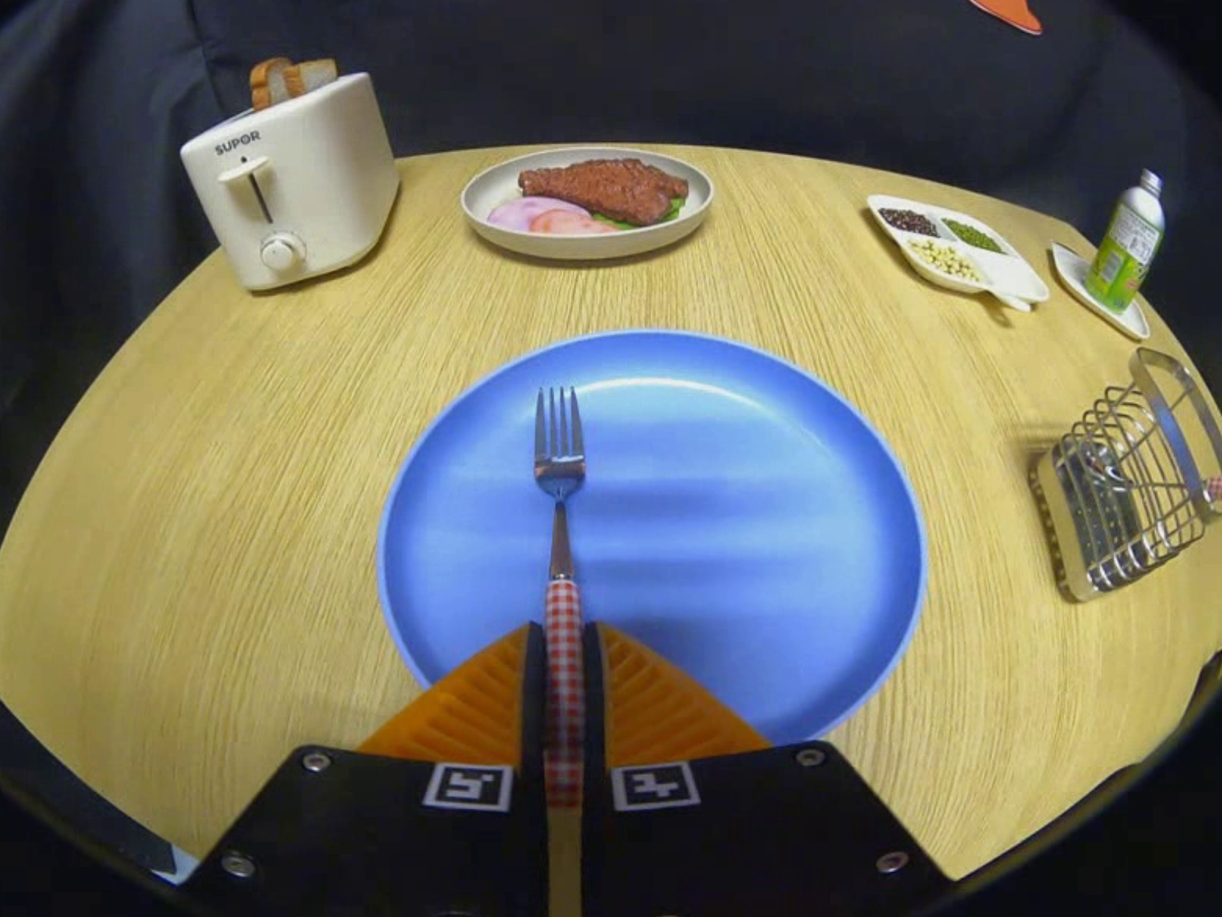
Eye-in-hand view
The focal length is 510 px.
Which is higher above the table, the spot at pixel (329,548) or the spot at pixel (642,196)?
The spot at pixel (642,196) is higher.
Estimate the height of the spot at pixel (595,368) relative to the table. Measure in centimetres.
It's 1.6 centimetres up.
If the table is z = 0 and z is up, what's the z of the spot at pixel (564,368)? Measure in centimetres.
It's 2.0 centimetres up.
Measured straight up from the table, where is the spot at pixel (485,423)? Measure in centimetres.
Its height is 1.7 centimetres.
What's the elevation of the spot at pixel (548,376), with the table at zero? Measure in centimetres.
Its height is 1.9 centimetres.
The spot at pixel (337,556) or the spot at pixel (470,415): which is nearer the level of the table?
The spot at pixel (337,556) is lower.
